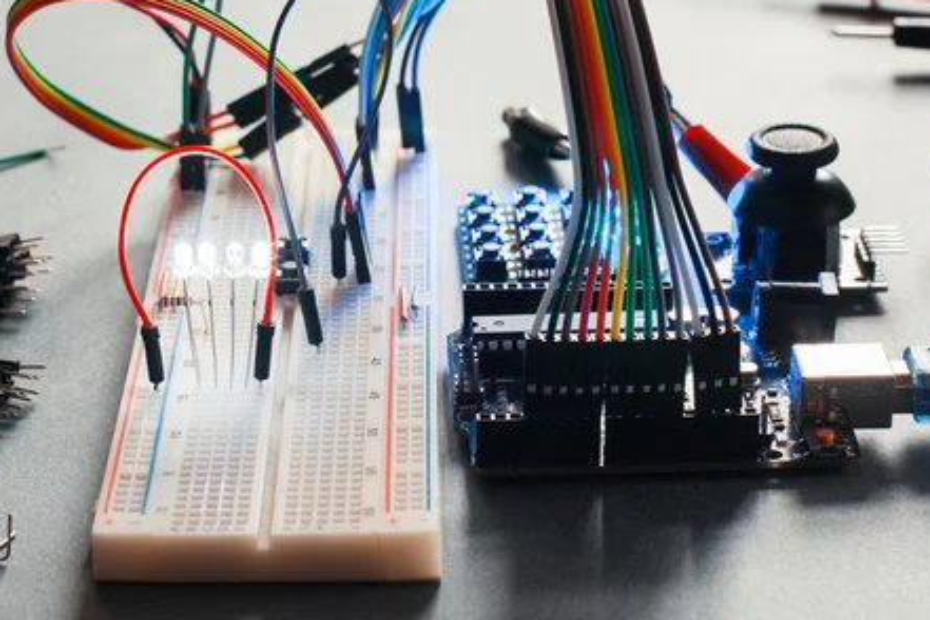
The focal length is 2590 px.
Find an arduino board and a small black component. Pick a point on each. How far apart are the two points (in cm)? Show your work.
Arduino board: pixel (606, 376), depth ≈ 46.4 cm
Small black component: pixel (789, 207), depth ≈ 50.7 cm
Difference in the image plane ≈ 4.9 cm
Depth difference = 50.7 − 46.4 = 4.3 cm
Total distance = √(difference in the image plane² + depth difference²) = √(4.9² + 4.3²) = 6.5 cm
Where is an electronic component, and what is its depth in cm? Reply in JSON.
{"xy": [292, 427], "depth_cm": 47.2}
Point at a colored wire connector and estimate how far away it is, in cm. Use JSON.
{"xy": [595, 114], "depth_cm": 44.8}
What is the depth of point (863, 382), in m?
0.48
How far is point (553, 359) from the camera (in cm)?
46.1
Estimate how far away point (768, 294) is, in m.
0.51
